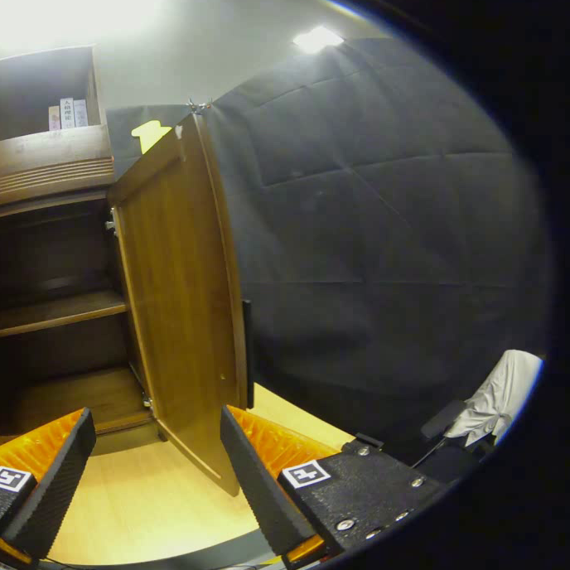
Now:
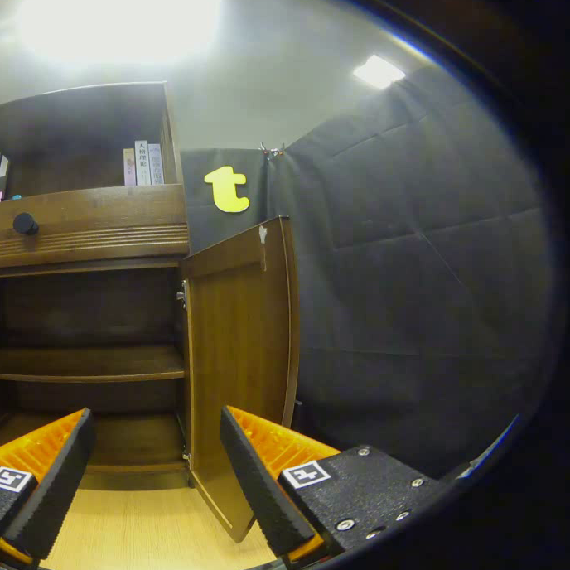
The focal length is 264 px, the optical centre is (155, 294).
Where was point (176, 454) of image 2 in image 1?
[137, 403]
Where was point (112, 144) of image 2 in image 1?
[39, 109]
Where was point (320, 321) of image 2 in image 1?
[258, 259]
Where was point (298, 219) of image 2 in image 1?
[225, 161]
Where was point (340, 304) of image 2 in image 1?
[277, 241]
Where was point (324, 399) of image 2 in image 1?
[275, 333]
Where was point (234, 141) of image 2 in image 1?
[162, 101]
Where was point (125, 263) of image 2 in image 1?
[51, 200]
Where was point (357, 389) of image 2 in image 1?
[308, 322]
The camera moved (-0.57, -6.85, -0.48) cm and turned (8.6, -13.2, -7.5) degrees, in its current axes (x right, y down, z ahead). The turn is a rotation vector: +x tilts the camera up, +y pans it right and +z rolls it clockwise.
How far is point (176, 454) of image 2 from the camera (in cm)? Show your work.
Same point in image 1: (137, 403)
Lens distortion: too large to triangulate
Estimated depth ≈ 51.9 cm
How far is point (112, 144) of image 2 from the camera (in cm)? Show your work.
Same point in image 1: (39, 109)
Lens distortion: too large to triangulate
Estimated depth ≈ 75.9 cm
